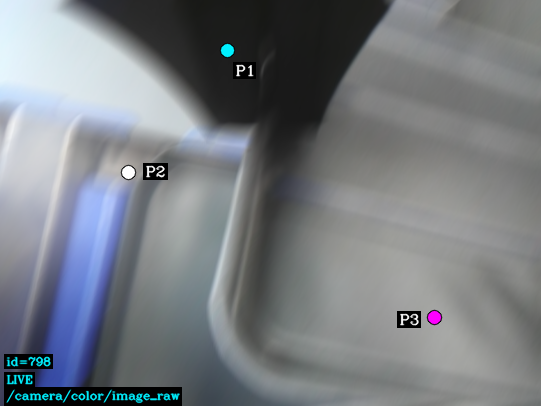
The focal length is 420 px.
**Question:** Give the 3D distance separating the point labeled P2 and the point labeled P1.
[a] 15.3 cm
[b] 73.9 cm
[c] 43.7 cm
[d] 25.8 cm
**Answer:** d

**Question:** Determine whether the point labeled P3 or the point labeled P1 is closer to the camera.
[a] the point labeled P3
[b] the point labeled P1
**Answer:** b

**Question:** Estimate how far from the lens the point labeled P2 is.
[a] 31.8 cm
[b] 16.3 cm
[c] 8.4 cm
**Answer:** a

